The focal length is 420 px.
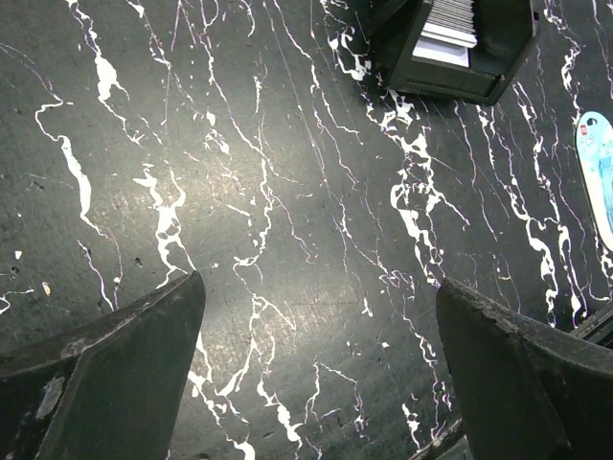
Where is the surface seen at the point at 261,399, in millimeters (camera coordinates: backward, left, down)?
(-289, 31, 118)

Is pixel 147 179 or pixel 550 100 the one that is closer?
pixel 147 179

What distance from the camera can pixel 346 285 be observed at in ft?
1.062

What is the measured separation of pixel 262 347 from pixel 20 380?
0.785 feet

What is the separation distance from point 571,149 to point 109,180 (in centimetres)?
47.0

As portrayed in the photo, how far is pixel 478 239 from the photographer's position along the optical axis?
1.265ft

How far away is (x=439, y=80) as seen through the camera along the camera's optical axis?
1.102 ft

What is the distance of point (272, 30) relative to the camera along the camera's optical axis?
1.037 feet

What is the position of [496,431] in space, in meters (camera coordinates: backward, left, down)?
(-0.093, -0.044, 0.047)

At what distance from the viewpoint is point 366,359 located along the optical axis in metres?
0.325

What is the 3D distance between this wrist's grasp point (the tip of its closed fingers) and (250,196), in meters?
0.161

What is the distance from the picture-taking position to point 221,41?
0.981 feet

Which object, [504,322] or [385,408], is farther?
[385,408]

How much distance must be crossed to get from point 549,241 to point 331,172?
265 millimetres

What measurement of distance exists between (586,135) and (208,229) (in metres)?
0.448

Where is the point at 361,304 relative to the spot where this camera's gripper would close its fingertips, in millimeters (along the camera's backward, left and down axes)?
(-178, -40, 40)

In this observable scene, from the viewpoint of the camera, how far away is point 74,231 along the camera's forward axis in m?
0.252

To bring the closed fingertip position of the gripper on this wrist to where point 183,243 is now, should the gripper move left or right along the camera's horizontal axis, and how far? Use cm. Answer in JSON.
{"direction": "left", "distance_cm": 8.5}

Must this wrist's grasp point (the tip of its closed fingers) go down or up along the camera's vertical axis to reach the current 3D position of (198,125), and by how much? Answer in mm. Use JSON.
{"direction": "up", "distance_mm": 91}

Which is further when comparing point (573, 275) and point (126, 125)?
point (573, 275)

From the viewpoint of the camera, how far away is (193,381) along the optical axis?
27.2cm

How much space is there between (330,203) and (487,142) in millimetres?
189

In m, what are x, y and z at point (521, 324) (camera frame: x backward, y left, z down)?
(-0.095, -0.051, 0.022)

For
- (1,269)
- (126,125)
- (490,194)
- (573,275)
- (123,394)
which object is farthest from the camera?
(573,275)

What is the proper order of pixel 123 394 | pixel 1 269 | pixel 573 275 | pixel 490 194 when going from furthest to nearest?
pixel 573 275
pixel 490 194
pixel 1 269
pixel 123 394

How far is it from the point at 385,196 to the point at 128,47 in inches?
8.50

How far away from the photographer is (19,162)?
24.4cm
